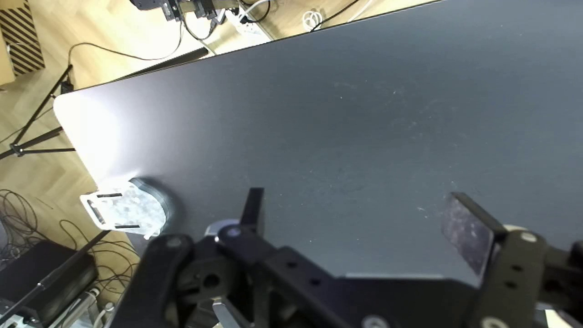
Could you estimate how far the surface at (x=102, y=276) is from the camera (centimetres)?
~266.5 centimetres
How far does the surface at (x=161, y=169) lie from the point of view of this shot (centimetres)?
~87.7 centimetres
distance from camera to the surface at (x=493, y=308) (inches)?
~2.9 inches
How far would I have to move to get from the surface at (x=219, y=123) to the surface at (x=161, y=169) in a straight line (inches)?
~9.5 inches
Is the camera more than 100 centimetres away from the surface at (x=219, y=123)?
no
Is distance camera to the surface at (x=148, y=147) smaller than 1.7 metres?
yes
